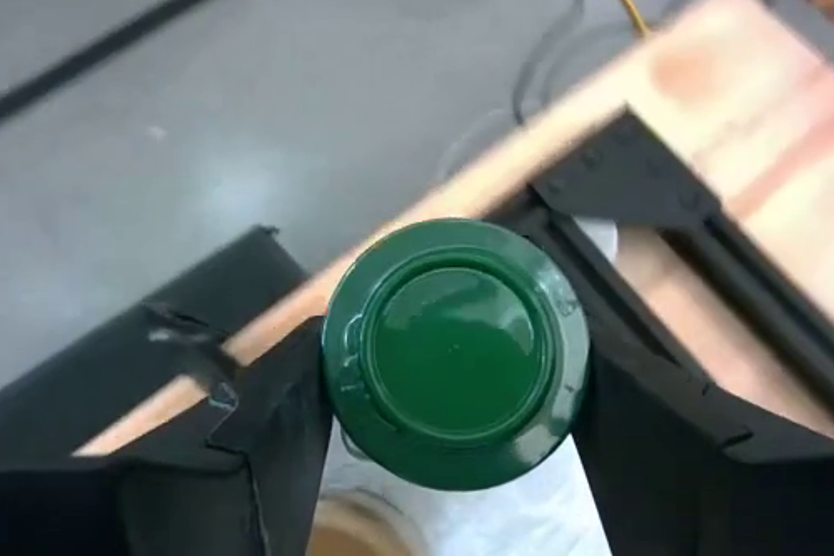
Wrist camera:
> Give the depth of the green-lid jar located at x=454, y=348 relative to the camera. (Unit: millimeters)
Approx. 87 mm
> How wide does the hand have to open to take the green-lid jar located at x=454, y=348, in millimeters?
Approx. 43 mm
